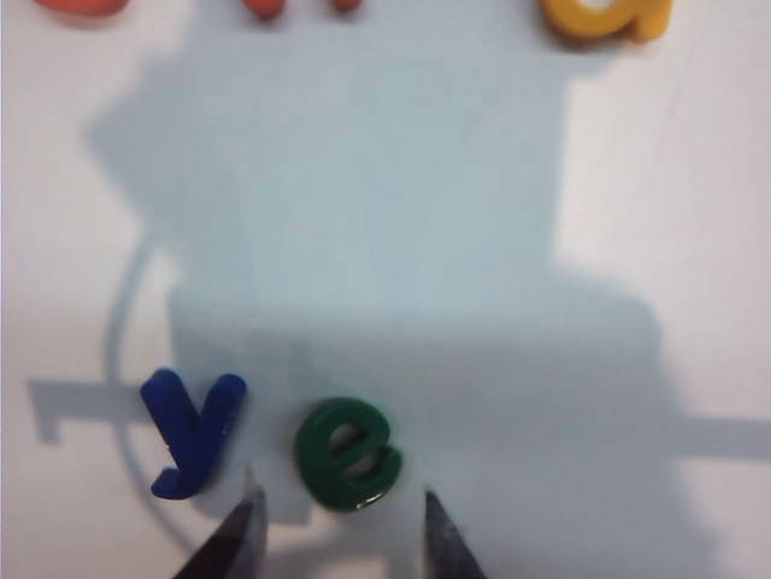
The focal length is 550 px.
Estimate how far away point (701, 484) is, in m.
0.125
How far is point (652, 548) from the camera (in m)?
0.132
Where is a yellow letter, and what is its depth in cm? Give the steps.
Pixel: (646, 17)
Edges: (549, 21), (667, 21)
Span in the image = 667 − 549 = 118 px
Real span ≈ 2.0 cm
Depth = focal length × real span ÷ span in the image = 550 × 2.0 ÷ 118 = 9.3 cm
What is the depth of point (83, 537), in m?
0.146
